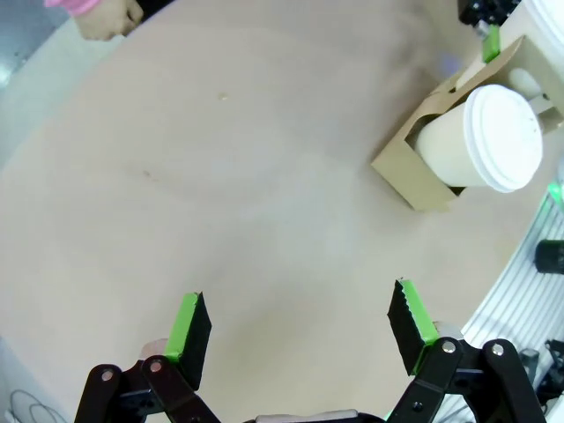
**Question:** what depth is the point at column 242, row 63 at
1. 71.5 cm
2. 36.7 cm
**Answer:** 2

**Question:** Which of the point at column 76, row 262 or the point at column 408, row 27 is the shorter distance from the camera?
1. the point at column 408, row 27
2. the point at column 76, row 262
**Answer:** 2

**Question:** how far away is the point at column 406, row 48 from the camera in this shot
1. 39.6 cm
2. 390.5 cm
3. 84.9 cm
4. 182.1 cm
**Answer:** 1

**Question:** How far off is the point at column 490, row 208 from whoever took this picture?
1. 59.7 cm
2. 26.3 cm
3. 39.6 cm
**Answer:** 3

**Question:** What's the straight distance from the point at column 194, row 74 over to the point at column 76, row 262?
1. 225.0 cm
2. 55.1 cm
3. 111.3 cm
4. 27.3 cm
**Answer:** 4

